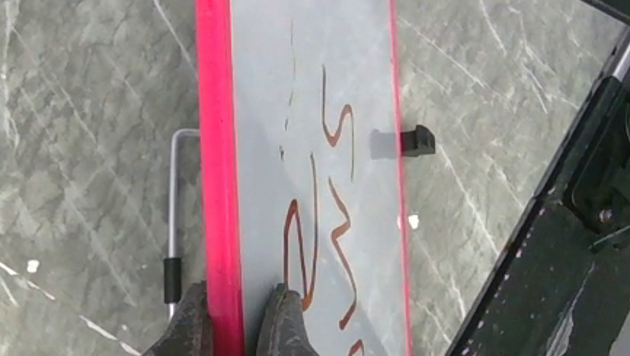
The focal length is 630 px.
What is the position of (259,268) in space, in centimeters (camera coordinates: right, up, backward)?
(-1.2, -1.9, -13.0)

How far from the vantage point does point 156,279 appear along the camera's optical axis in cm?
35.6

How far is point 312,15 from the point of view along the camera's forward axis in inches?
7.64

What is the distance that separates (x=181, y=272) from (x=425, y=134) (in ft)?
0.605

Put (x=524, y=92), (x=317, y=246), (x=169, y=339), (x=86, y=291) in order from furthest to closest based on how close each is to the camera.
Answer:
(x=524, y=92)
(x=86, y=291)
(x=317, y=246)
(x=169, y=339)

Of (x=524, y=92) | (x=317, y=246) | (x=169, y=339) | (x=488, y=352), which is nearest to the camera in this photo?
(x=169, y=339)

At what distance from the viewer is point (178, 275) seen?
35.7 cm

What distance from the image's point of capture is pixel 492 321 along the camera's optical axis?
0.448m

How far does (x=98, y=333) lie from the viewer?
13.33 inches

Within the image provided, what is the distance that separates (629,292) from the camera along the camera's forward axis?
0.501 metres

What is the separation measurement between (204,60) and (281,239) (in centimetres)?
4.7

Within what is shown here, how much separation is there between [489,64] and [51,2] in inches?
11.88

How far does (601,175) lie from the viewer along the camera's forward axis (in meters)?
0.496

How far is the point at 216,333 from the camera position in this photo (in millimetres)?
107

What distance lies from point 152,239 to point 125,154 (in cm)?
5.1

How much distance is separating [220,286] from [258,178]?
0.028 m

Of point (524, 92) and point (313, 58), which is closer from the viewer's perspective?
point (313, 58)

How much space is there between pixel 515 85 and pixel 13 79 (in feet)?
1.133

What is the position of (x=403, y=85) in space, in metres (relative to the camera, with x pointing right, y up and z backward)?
(0.060, 0.063, -0.443)

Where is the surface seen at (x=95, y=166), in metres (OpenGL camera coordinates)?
(-0.124, 0.006, -0.349)

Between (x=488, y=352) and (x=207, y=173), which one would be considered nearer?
(x=207, y=173)

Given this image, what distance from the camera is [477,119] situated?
1.525 ft

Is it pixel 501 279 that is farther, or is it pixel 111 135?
pixel 501 279
